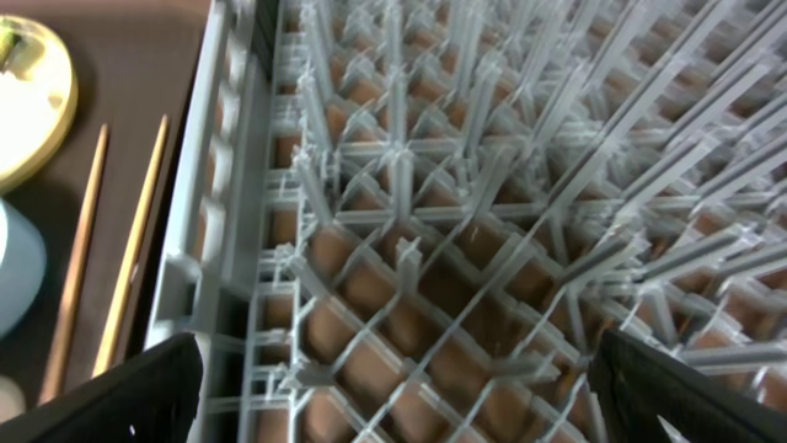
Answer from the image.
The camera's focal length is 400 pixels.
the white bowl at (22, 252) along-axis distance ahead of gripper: 0.150 m
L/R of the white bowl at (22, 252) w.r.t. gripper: left
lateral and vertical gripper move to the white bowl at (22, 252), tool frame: left by 0.238 m / down by 0.054 m
